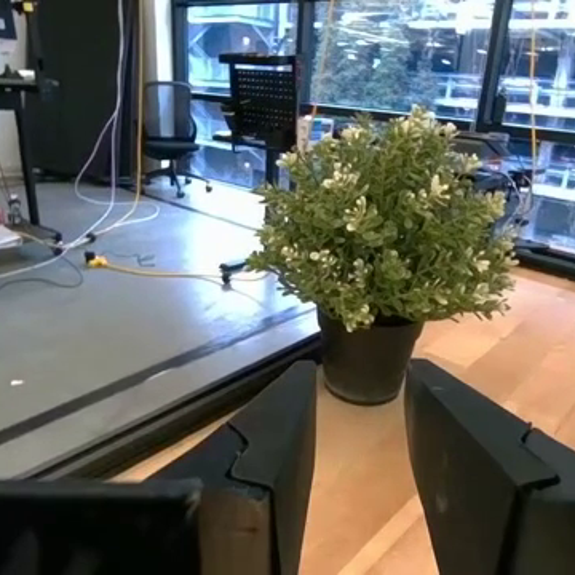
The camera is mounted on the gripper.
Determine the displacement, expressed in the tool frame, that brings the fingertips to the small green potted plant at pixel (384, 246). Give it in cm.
3.1 to the right; 2.7 down; 21.7 forward
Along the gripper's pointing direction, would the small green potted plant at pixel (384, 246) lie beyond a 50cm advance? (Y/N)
N.
